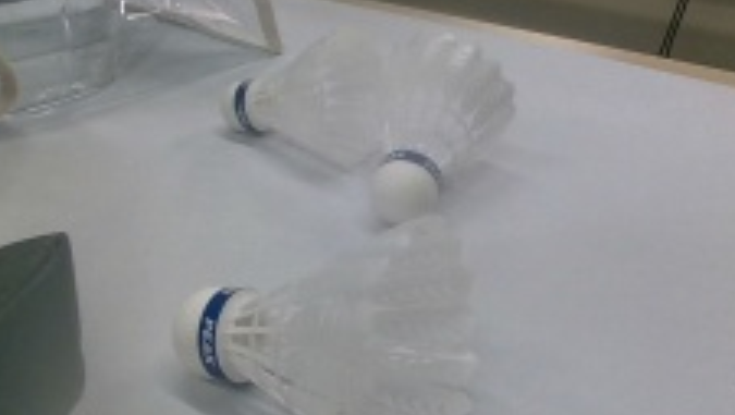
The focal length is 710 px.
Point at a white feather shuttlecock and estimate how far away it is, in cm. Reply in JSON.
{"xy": [311, 102], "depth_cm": 30.7}
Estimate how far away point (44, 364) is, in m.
0.08
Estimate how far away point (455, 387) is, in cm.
19.4
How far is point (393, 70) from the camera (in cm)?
30.4
